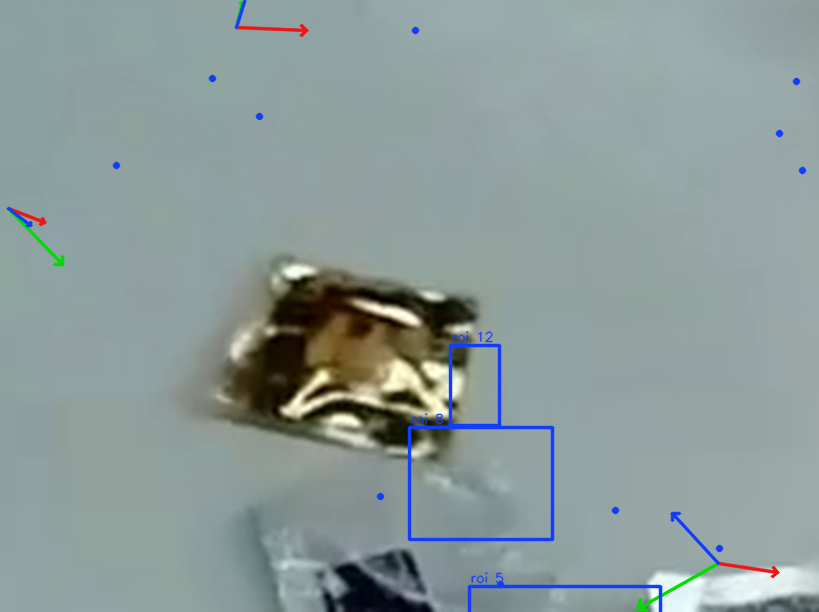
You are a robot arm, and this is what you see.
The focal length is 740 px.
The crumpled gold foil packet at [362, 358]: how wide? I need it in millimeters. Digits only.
64
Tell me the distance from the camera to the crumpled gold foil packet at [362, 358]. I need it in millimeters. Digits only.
204
